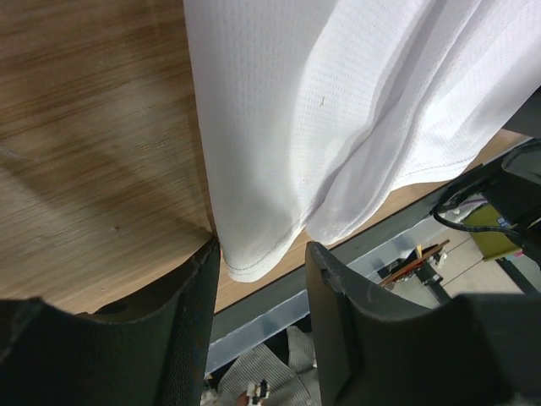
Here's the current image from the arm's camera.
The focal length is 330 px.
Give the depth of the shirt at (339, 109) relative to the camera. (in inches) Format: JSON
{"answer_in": 4.0}
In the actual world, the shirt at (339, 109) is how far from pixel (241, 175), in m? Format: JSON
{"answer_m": 0.036}
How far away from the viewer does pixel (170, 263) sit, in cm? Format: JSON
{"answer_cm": 14.3}
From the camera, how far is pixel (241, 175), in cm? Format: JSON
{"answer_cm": 9.8}
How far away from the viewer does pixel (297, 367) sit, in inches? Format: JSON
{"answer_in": 40.6}
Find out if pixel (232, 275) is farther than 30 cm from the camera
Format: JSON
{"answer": false}
